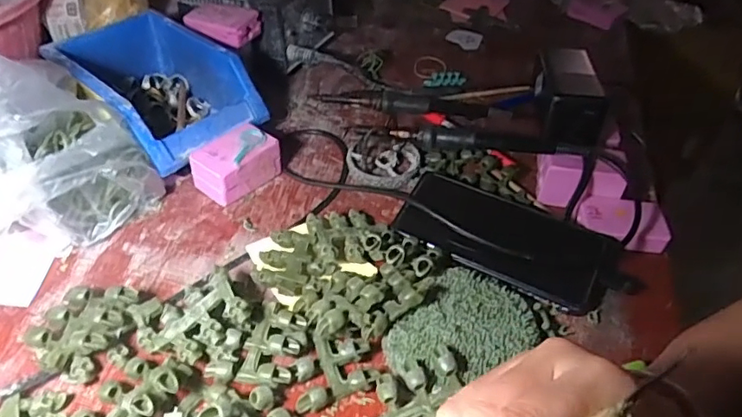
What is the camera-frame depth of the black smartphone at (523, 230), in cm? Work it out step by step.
Opposite edges: (401, 206), (604, 291)
True span across the view ≈ 17.9 cm
Apparent span = √((604 − 401)² + (291 − 206)²) = 220 px
Focal length ≈ 550 px
Distance from the camera = focal length × true span ÷ apparent span = 550 × 17.9 ÷ 220 = 44.8 cm
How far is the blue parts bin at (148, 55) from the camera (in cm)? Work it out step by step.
Opposite edges: (40, 49), (269, 118)
True span across the view ≈ 23.3 cm
Apparent span = √((269 − 40)² + (118 − 49)²) = 239 px
Distance from the camera = focal length × true span ÷ apparent span = 550 × 23.3 ÷ 239 = 53.6 cm
